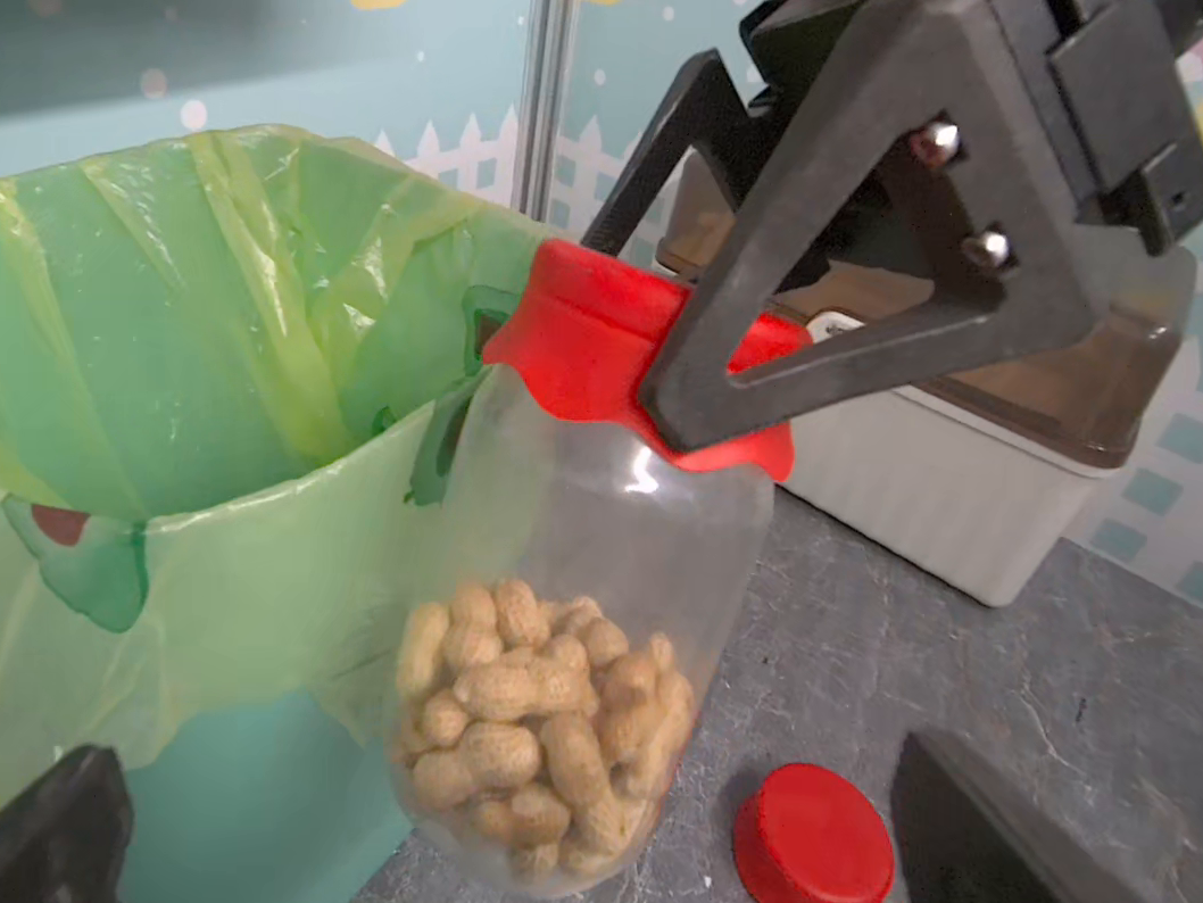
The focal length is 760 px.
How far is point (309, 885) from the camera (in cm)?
27.3
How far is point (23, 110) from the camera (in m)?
0.495
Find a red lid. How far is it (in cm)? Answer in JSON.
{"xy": [814, 848], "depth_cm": 35.2}
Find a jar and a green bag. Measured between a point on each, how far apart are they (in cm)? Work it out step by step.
Jar: at (556, 663), depth ≈ 15.9 cm
Green bag: at (79, 527), depth ≈ 15.3 cm
Gap across the image ≈ 10.1 cm
Depth gap = 15.9 - 15.3 = 0.6 cm
Total distance = √(gap across the image² + depth gap²) = √(10.1² + 0.6²) = 10.1 cm
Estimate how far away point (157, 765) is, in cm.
19.2
